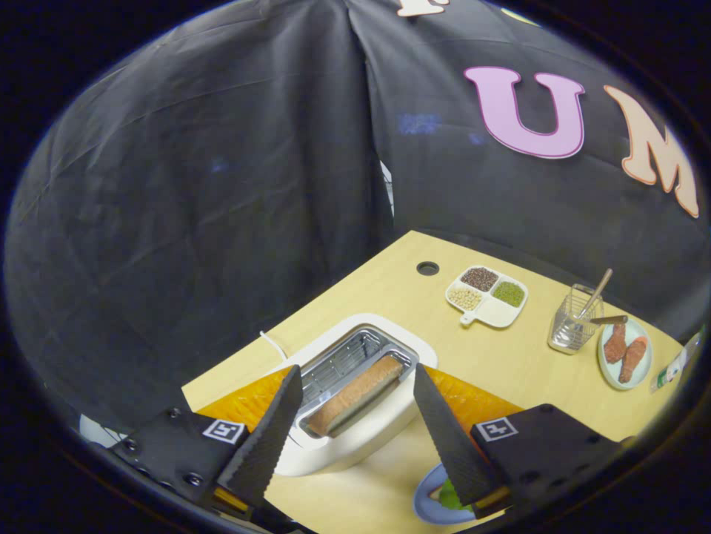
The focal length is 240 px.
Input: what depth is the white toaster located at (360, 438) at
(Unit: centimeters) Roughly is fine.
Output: 14 centimetres
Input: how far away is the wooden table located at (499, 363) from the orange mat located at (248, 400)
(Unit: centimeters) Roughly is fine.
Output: 38 centimetres
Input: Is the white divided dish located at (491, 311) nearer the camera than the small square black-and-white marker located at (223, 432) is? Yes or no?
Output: no
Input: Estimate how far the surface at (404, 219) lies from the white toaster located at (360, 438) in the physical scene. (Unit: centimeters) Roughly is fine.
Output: 76 centimetres
